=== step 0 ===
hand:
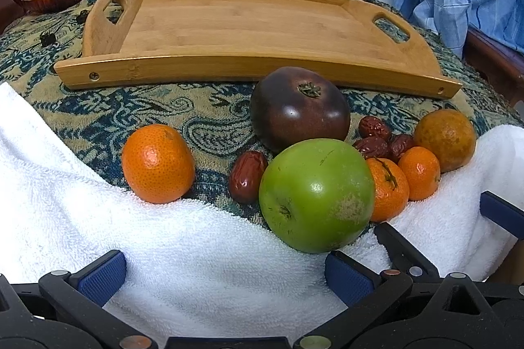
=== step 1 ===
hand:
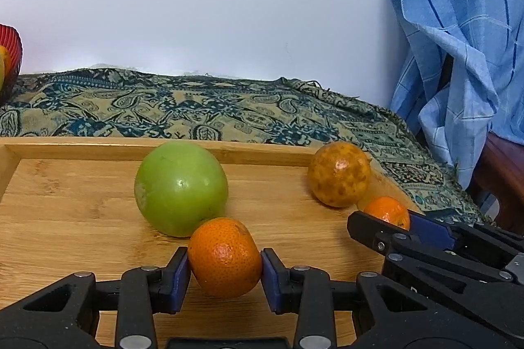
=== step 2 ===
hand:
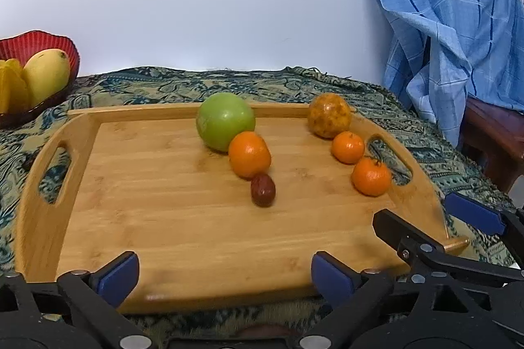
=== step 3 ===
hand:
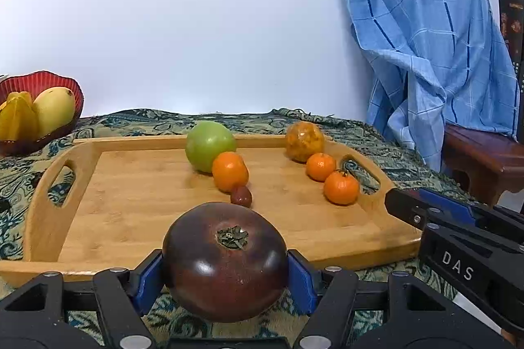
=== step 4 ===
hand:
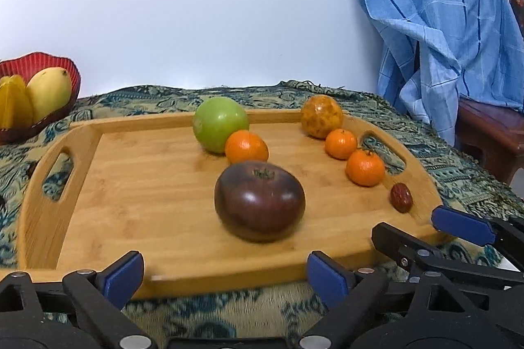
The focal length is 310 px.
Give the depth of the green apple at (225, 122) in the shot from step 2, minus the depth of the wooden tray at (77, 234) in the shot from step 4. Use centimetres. 6.4 cm
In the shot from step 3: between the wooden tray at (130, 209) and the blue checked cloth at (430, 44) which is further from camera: the blue checked cloth
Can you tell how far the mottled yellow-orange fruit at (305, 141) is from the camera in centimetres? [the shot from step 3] 38.3 cm
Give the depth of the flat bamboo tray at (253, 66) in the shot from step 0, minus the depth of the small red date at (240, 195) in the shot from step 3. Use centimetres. -7.0 cm
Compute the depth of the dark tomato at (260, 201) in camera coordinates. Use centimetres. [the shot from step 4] 20.1 cm
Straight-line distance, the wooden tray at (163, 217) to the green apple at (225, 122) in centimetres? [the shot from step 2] 10.8 cm
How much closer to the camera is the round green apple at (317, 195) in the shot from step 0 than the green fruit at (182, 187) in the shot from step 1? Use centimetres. 4.3 cm
